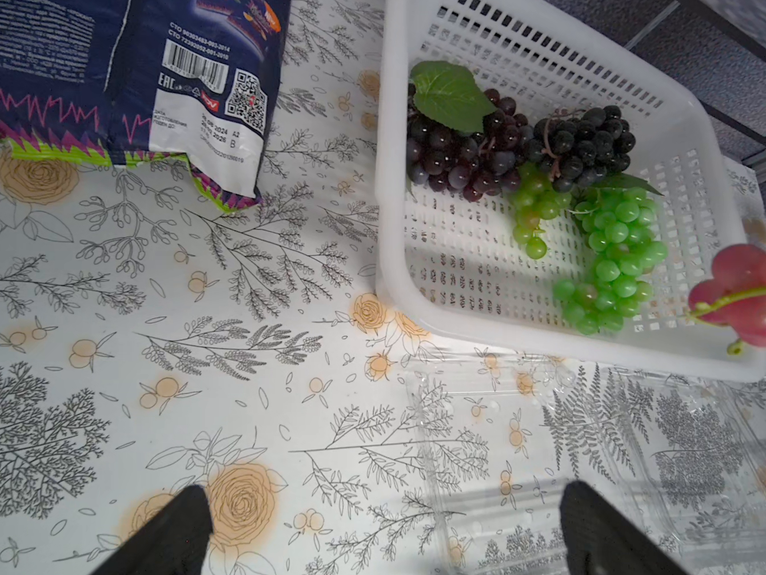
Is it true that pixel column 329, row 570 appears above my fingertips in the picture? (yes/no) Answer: No
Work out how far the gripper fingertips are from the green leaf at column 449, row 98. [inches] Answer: 11.1
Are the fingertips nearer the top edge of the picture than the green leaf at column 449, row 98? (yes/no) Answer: No
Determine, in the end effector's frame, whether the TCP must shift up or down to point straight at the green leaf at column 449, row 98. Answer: up
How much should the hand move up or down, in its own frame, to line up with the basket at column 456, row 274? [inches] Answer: 2.3 down
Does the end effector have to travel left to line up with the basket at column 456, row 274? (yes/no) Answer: No
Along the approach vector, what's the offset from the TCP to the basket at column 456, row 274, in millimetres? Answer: 235
